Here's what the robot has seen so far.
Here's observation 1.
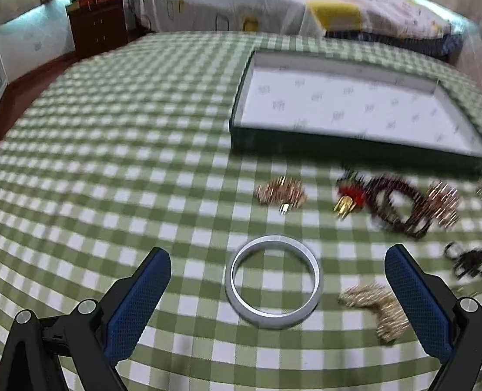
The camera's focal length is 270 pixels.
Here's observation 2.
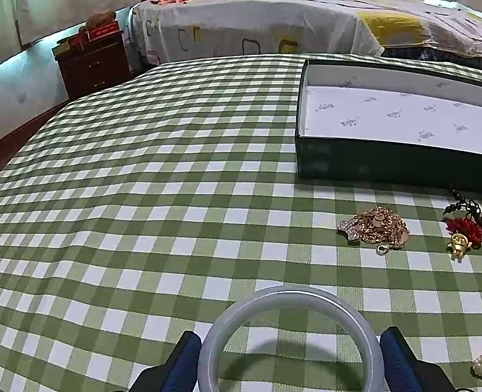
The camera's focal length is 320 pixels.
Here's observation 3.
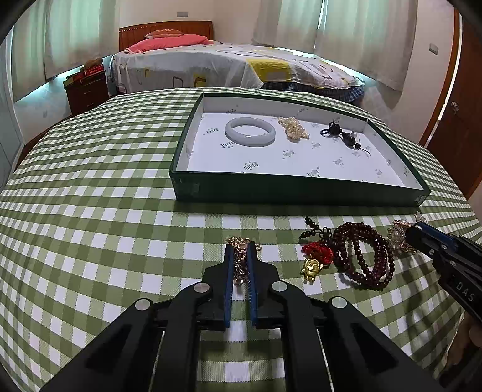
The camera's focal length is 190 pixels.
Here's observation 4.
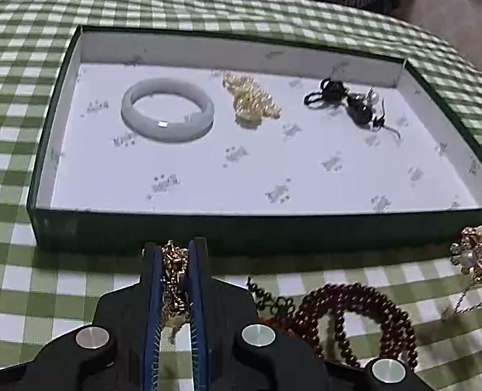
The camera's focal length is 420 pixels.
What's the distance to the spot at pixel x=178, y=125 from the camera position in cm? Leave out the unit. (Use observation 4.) 28.0
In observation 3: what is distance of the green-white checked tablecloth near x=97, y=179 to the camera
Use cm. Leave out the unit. 17.5
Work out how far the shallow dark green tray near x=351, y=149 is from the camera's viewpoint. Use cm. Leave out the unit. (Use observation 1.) 24.6
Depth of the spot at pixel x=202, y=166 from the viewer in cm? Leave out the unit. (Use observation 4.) 27.3
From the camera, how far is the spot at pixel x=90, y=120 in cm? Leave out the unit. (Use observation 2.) 41.1
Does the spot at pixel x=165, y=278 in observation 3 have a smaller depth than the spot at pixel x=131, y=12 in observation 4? Yes
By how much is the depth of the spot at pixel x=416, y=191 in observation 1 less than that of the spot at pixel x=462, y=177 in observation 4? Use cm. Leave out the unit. 11.0
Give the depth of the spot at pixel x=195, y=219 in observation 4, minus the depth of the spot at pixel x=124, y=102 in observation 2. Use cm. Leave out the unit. -23.9
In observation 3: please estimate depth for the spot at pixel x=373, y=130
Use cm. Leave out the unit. 29.6
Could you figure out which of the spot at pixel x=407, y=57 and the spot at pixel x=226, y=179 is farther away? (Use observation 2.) spot at pixel x=407, y=57
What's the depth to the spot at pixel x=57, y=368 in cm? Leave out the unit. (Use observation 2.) 13.8
